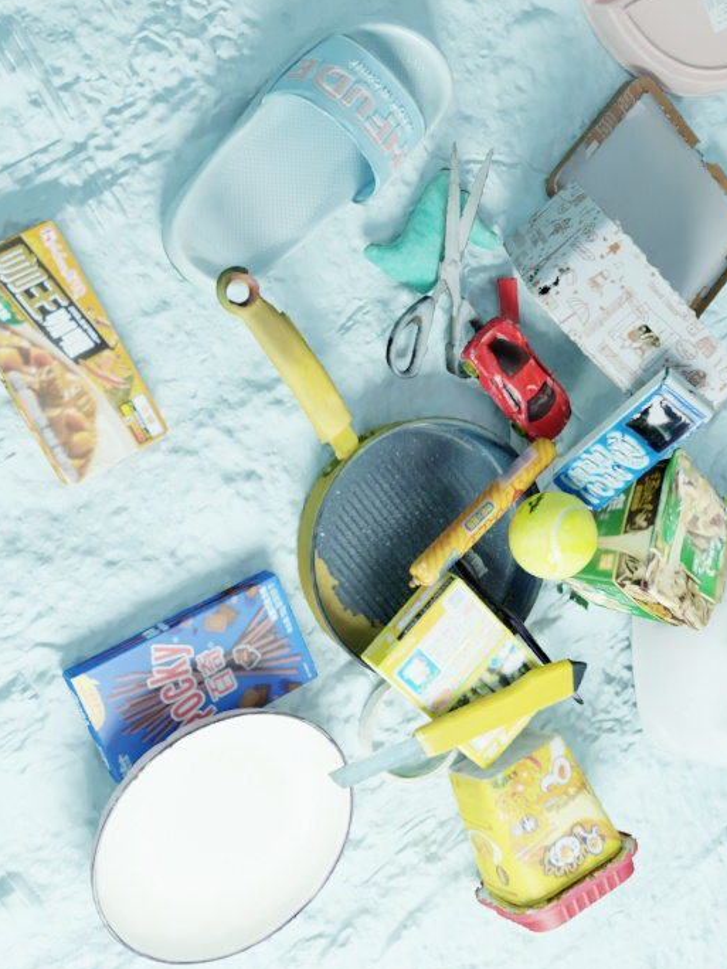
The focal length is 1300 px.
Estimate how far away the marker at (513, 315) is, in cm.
100.3
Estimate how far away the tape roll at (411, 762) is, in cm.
99.4
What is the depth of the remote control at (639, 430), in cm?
94.4
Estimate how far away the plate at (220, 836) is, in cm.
89.7
